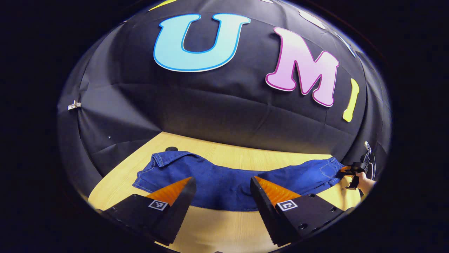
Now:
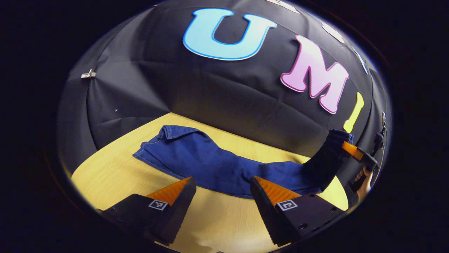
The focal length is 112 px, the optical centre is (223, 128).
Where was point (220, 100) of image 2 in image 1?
[206, 114]
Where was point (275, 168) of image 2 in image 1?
[275, 176]
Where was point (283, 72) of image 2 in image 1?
[268, 73]
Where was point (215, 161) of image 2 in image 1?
[211, 180]
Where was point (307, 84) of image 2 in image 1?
[297, 81]
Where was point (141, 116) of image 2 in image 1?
[135, 139]
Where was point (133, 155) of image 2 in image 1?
[133, 185]
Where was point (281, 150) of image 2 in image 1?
[281, 152]
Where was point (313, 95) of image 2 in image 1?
[304, 92]
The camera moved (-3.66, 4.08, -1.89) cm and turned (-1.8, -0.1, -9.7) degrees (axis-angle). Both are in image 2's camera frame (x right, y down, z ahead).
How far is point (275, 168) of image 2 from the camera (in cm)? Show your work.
Same point in image 1: (275, 176)
Lens distortion: too large to triangulate
Estimated depth ~ 30.4 cm
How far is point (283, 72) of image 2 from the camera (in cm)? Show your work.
Same point in image 1: (268, 73)
Lens distortion: too large to triangulate
Estimated depth ~ 29.3 cm
